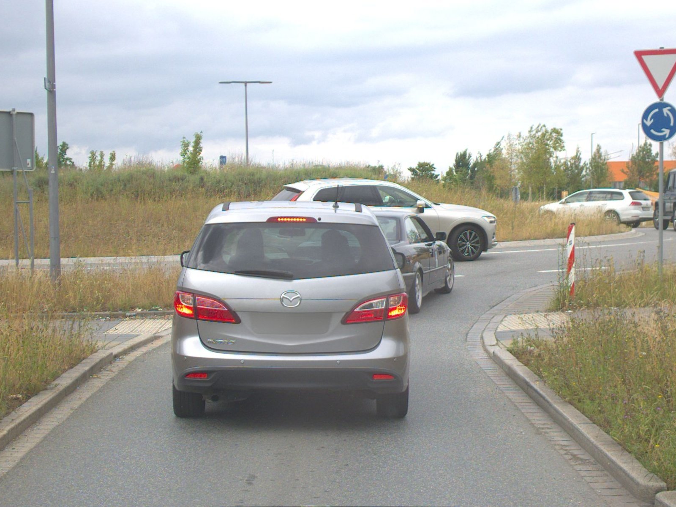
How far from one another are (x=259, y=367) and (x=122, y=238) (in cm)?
2458

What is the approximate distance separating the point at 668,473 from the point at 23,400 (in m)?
5.03

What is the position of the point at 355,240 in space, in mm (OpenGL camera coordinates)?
(121, 88, -9923)

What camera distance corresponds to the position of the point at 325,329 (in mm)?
9929

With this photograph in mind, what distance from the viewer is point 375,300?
9922 mm

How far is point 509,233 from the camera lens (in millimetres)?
34648

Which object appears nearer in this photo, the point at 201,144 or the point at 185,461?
the point at 185,461

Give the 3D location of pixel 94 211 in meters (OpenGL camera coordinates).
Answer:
(-5.97, 1.04, -35.46)

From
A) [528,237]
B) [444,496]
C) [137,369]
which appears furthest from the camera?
[528,237]

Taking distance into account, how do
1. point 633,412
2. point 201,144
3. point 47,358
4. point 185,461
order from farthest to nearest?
point 201,144 > point 47,358 > point 185,461 > point 633,412

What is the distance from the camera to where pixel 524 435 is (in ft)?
33.3

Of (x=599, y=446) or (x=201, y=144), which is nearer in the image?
(x=599, y=446)

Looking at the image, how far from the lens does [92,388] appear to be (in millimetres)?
12404

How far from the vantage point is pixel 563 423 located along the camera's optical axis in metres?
10.6

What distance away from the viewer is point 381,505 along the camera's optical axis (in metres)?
7.80

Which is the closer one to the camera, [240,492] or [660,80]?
[240,492]

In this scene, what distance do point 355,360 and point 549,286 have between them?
44.5ft

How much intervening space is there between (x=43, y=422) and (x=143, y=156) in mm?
34871

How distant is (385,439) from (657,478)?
2.51m

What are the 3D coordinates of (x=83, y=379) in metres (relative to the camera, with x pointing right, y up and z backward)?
(-2.14, -1.05, -12.16)

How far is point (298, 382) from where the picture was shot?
9.84m

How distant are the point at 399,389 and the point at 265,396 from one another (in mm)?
970

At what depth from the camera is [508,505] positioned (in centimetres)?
783
